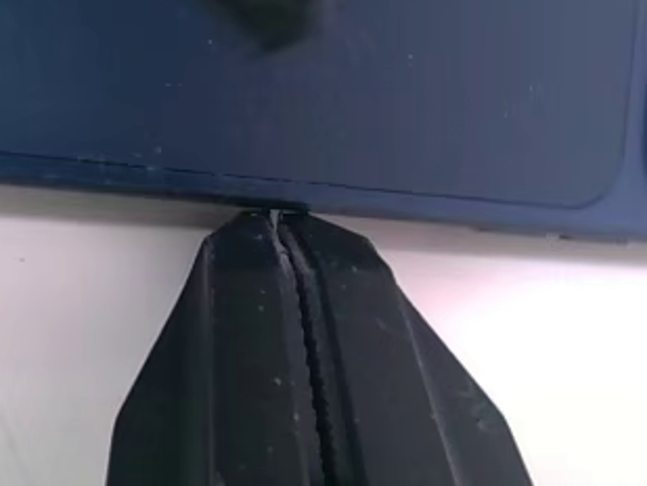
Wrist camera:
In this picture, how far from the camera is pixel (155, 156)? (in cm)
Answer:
Close to 8.8 cm.
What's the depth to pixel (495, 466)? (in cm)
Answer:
Somewhere near 6.5 cm.
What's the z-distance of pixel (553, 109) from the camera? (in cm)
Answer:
Estimated at 11.4 cm.
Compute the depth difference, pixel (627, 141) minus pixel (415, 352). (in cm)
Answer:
Pixel (627, 141) sits 5.0 cm further back.
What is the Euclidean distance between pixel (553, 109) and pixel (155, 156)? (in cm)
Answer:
roughly 5.5 cm
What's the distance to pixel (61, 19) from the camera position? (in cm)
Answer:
It's 8.4 cm away.
